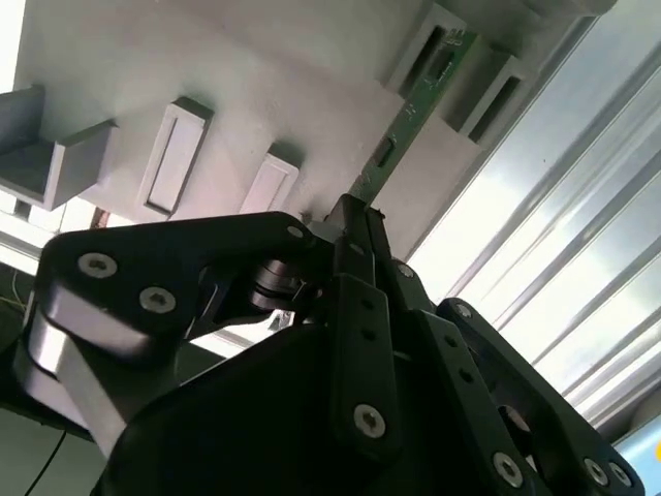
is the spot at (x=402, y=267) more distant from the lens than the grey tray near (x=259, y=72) nope
